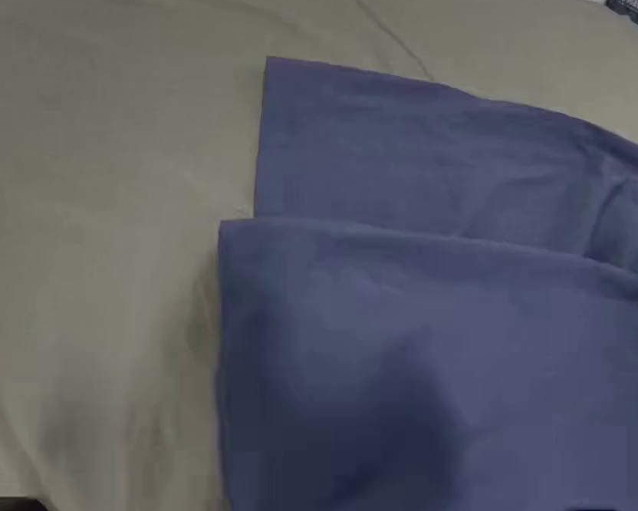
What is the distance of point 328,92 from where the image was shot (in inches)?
11.95

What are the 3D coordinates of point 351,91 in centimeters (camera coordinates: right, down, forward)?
(2.4, -12.1, 30.7)

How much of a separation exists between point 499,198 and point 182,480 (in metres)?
0.239

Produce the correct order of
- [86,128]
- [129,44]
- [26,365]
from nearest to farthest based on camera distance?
[26,365], [86,128], [129,44]

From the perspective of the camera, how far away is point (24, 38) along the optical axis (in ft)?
1.057

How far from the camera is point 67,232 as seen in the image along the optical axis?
0.207 metres

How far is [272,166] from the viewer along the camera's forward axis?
25.2 centimetres

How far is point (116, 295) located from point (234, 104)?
155 mm

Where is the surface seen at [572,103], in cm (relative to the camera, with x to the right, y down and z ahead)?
(26.3, -16.5, 39.2)

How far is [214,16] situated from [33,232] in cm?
26.9

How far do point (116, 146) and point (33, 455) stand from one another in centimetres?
18.3

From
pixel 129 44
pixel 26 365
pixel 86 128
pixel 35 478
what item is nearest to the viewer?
pixel 35 478

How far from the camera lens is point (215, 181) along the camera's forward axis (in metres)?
0.240

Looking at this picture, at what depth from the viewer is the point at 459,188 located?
0.260 meters

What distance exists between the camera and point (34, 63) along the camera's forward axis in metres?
0.297

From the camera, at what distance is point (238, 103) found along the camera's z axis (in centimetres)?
28.4

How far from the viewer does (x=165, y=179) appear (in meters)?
0.236

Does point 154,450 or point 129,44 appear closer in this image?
point 154,450

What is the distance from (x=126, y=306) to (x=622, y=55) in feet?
2.719

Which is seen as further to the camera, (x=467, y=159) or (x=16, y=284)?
(x=467, y=159)

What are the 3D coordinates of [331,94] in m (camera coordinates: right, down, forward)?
(0.009, -0.116, 0.302)

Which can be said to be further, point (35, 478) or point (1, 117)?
point (1, 117)

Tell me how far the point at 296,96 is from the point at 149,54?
13.0 centimetres
